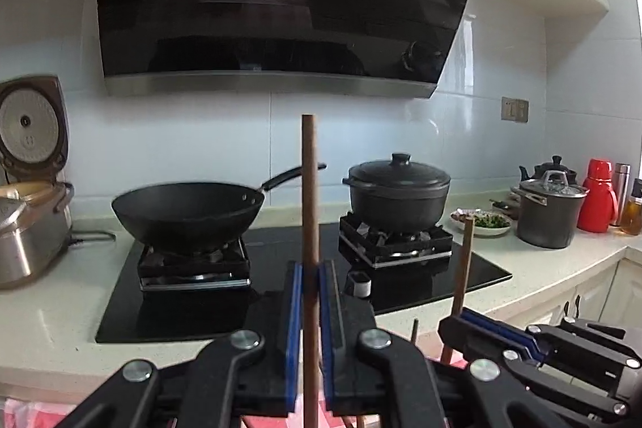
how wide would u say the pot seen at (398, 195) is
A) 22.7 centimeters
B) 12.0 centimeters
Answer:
A
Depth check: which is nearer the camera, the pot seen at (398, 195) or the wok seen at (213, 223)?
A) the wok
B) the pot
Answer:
A
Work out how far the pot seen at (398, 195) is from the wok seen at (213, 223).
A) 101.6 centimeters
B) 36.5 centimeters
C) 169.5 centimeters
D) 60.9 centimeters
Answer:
B
